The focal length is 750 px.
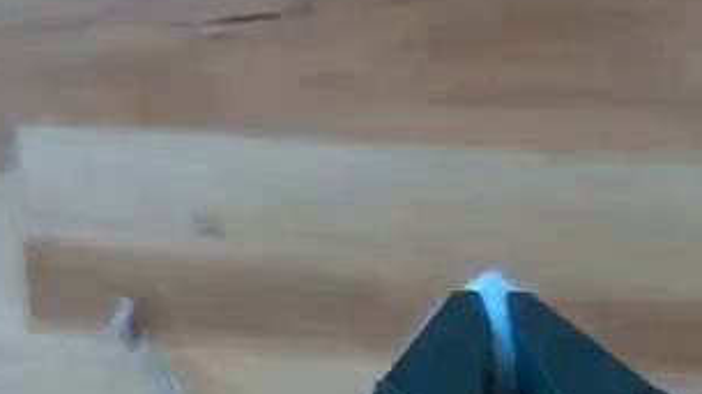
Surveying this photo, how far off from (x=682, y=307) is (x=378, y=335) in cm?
6.5

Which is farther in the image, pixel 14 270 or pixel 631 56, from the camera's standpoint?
pixel 14 270

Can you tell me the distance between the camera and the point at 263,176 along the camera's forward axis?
159 mm

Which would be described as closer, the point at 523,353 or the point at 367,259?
the point at 523,353

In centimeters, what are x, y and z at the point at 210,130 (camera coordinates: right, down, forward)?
(-2.9, -1.4, 15.9)

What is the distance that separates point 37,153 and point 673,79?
13.3cm

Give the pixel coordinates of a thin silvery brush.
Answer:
(489,293)

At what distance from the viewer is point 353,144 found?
0.508 feet

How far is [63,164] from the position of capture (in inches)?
6.56

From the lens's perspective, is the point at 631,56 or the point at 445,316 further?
the point at 631,56

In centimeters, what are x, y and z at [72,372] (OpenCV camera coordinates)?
(-6.3, 4.0, 17.8)

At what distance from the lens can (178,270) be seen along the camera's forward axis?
6.59 inches

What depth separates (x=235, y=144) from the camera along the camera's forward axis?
0.159 m

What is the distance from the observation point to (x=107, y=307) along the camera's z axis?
172 mm

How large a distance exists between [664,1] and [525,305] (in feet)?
0.246

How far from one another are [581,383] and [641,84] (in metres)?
0.087

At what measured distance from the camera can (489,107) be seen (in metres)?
0.148

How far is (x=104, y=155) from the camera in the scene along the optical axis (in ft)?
0.539
